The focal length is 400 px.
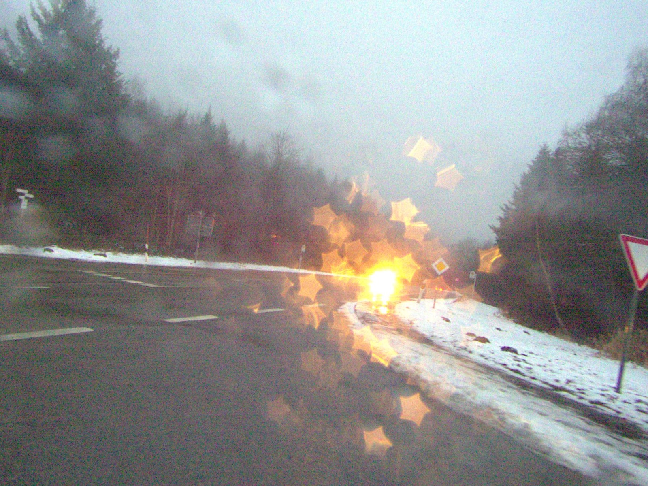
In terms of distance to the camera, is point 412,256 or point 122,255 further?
point 122,255

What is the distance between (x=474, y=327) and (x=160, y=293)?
36.2 feet

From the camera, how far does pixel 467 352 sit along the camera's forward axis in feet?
26.7

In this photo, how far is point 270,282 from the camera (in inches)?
799

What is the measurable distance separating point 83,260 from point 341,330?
14.5 meters

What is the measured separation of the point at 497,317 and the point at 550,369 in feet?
53.5

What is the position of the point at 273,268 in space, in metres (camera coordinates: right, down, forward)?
(-5.22, 2.53, 40.44)

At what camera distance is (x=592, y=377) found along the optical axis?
25.7 ft

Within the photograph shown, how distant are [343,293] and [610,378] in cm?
1256

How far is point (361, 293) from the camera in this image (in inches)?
886

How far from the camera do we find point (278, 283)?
20501 millimetres

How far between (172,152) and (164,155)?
236cm

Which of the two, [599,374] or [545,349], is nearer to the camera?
[599,374]

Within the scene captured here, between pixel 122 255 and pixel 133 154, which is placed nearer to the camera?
pixel 122 255

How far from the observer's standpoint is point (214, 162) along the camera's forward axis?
3300 centimetres

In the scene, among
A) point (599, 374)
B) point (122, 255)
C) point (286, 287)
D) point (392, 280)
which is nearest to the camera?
point (599, 374)

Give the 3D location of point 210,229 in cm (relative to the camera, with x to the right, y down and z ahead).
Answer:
(-783, -88, 2719)

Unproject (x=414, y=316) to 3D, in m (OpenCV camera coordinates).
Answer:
(2.97, 2.31, 13.23)

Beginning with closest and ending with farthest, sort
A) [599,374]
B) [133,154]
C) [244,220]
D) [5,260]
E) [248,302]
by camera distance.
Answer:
[599,374], [248,302], [5,260], [133,154], [244,220]

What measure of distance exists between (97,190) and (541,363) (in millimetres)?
32614

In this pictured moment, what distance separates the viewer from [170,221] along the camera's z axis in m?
32.1

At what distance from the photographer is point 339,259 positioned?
77853 millimetres

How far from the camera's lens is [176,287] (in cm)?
1231
